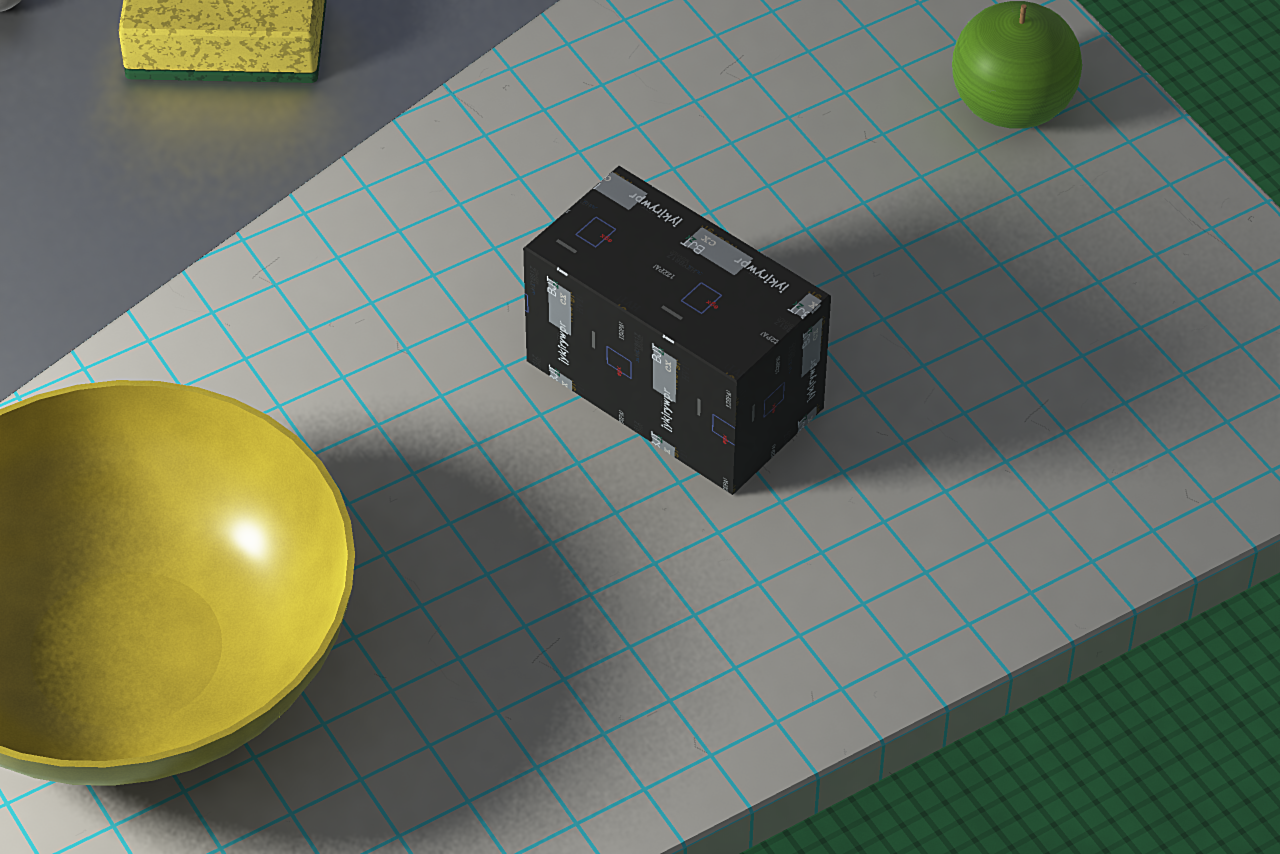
**Question:** The point at (435, 737) is how far from the bowl at (158, 579)? [m] Just the number.
**Answer:** 0.14

**Question:** Estimate how far from the lens the point at (259, 554) is. [m] Just the number.
**Answer:** 1.57

**Question:** the depth at the bowl at (158, 579)? [m] Just the number.
**Answer:** 1.58

**Question:** How far does the box at (676, 328) lie from the point of view of this shot? [m] Just the number.
**Answer:** 1.57

**Question:** Tell me how far it is between the box at (676, 328) and the point at (965, 28). [m] Just the number.
**Answer:** 0.26

**Question:** Not the pixel distance, the real one: how far is the point at (1105, 382) from the point at (259, 554)? [m] Just the number.
**Answer:** 0.39

**Question:** I want to know how far the point at (790, 760) is from the point at (173, 446). [m] Just the number.
**Answer:** 0.30

